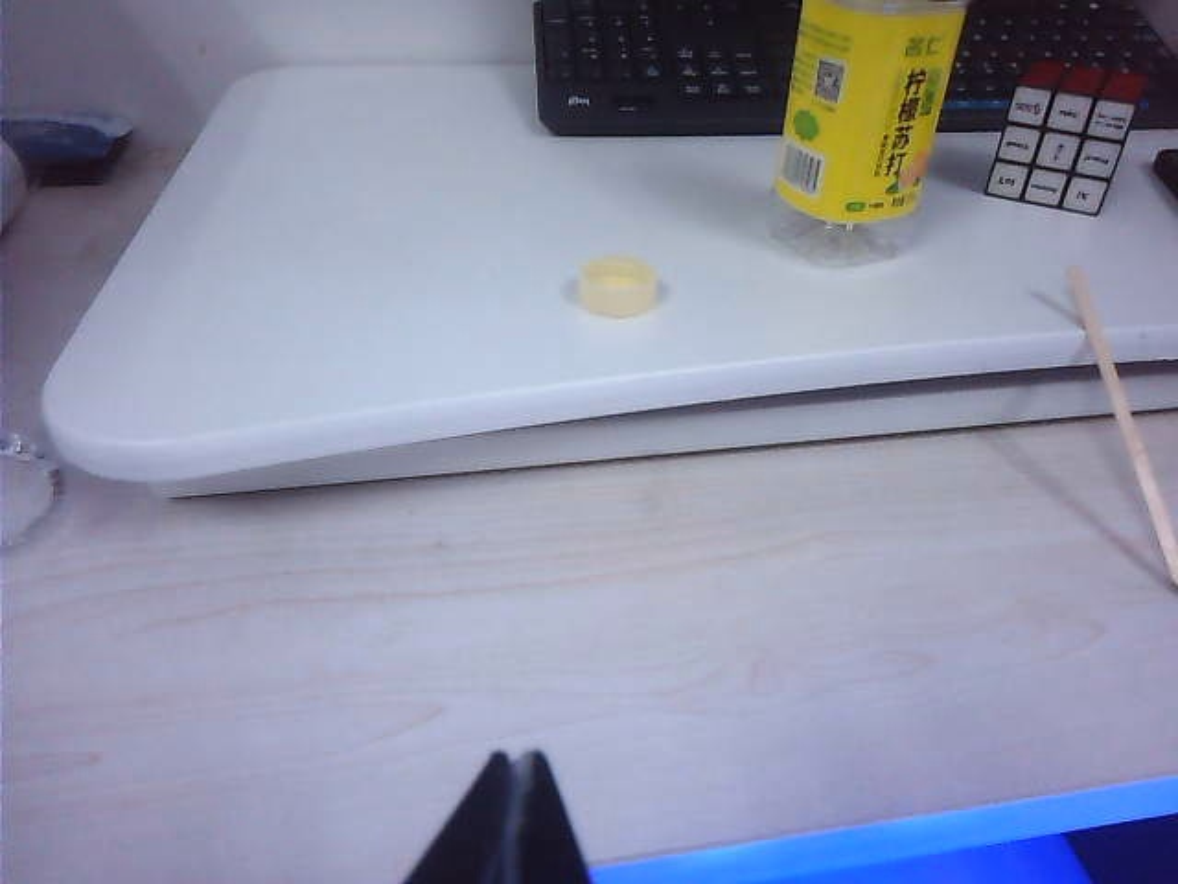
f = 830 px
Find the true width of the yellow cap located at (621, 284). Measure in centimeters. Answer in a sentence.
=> The true width of the yellow cap located at (621, 284) is 3.3 centimeters.
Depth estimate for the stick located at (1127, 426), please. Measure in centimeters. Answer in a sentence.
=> The z-distance from the camera to the stick located at (1127, 426) is 32.4 centimeters.
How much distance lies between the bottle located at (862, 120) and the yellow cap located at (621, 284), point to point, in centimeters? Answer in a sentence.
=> A string stretched from the bottle located at (862, 120) to the yellow cap located at (621, 284) would measure 11.8 centimeters.
